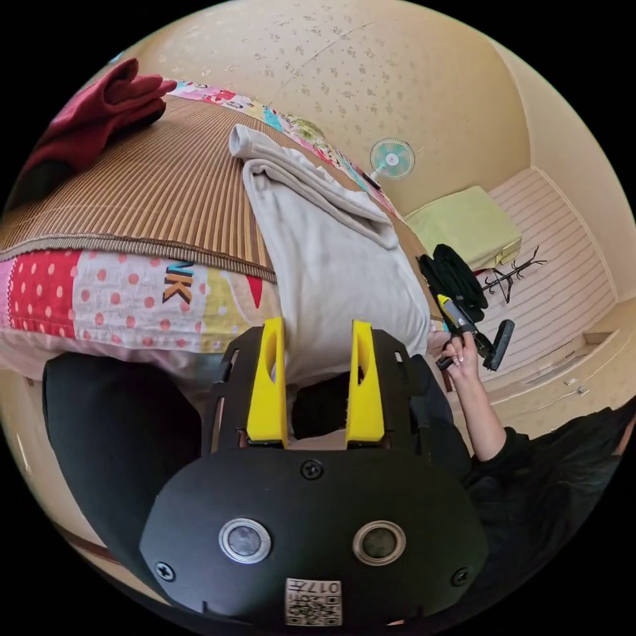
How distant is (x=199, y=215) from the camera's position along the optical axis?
0.153m

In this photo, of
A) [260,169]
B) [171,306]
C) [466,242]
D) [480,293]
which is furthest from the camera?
[466,242]

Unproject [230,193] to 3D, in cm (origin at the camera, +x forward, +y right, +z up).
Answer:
(20.0, -12.2, 17.5)

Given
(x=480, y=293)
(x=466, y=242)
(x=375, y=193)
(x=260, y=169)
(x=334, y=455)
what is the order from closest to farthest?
(x=334, y=455), (x=260, y=169), (x=480, y=293), (x=375, y=193), (x=466, y=242)

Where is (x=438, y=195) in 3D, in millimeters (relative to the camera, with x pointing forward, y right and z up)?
(1760, 1519, 1629)

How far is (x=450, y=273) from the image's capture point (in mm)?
741

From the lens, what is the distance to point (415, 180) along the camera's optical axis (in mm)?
1559

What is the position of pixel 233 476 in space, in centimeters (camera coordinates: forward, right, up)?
(4.2, -2.6, -4.7)

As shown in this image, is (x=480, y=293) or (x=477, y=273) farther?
(x=477, y=273)

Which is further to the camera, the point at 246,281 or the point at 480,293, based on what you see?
the point at 480,293

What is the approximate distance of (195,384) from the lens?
0.639ft

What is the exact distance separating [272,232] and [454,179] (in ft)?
8.850

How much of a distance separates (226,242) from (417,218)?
2.584m

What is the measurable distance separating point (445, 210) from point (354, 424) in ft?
8.847

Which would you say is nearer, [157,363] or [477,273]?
[157,363]

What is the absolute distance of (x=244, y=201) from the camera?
213 millimetres

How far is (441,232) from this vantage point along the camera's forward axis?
178.4 cm

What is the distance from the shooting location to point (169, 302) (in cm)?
12.2

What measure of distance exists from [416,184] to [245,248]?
238.5 centimetres

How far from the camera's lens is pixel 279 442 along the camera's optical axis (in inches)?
2.34

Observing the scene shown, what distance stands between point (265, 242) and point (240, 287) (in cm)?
7.3

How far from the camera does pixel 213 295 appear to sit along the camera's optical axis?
14.9 centimetres

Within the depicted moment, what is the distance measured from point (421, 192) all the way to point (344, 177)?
1.686 m
